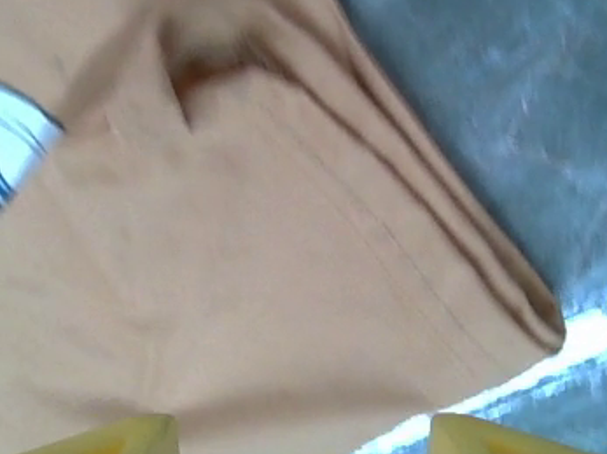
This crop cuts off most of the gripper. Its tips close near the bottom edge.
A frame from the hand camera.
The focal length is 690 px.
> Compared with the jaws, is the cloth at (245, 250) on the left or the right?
left
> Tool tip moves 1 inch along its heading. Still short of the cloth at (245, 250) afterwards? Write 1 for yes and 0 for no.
1
